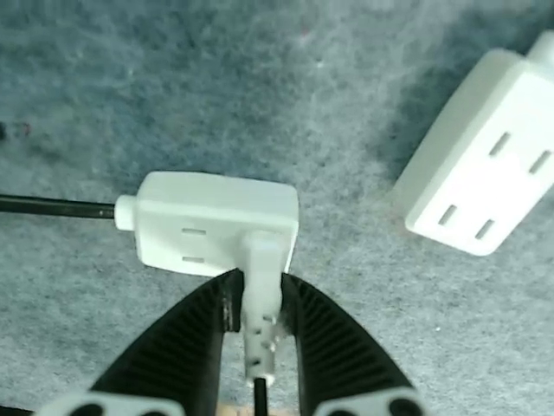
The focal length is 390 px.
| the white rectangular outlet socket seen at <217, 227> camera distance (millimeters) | 131 |
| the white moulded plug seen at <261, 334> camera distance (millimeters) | 108 |
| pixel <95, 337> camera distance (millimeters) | 192 |
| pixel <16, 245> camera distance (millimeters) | 156 |
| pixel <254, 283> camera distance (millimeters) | 117 |
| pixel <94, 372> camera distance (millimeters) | 213 |
